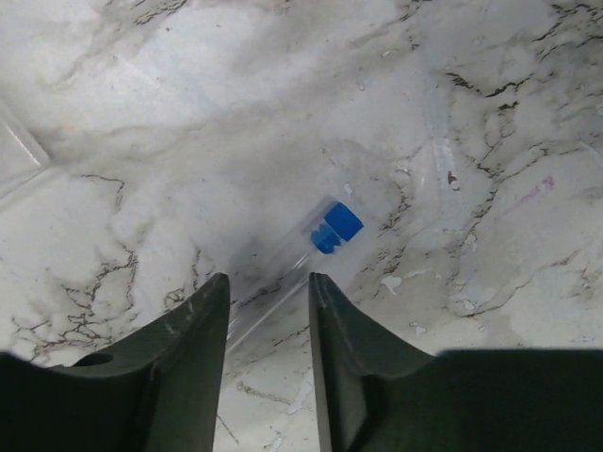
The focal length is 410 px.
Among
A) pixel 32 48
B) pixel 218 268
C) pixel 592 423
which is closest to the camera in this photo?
pixel 592 423

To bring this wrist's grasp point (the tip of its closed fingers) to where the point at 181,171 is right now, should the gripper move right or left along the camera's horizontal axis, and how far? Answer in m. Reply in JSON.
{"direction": "left", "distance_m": 0.030}

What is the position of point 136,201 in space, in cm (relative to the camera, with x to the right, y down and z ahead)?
(-5.8, -0.8, 14.1)

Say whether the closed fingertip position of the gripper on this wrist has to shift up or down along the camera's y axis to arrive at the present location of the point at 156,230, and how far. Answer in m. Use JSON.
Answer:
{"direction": "up", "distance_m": 0.019}

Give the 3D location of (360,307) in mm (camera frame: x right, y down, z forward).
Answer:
(24, 33, 167)

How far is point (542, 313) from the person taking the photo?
0.179m

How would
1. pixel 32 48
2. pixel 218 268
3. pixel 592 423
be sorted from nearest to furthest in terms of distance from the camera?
pixel 592 423 < pixel 32 48 < pixel 218 268

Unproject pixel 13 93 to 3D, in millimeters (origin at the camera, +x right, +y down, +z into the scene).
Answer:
(-91, -42, 125)

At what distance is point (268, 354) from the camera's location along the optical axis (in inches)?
6.65

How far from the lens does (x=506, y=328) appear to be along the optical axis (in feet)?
0.589

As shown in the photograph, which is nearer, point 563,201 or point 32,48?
point 32,48

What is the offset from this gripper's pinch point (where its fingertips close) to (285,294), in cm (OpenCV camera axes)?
(0.5, 0.6, 1.2)

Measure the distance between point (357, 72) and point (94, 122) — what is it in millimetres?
88

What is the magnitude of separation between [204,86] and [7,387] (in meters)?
0.115

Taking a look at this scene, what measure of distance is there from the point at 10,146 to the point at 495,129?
0.166 m

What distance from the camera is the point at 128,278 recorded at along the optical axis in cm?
15.0

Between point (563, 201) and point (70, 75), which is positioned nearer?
point (70, 75)

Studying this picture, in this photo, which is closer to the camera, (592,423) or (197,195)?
(592,423)

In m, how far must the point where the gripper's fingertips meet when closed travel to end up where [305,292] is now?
0.019

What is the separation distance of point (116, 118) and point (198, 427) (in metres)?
0.098

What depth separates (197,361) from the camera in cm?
9.2

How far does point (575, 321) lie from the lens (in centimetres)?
18.3

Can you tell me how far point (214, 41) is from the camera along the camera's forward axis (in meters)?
0.128

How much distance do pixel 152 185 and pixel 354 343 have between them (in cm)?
9.3

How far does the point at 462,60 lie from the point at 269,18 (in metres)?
0.066

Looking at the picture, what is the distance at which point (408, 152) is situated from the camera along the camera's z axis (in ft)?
0.484

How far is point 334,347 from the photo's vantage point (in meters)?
0.086
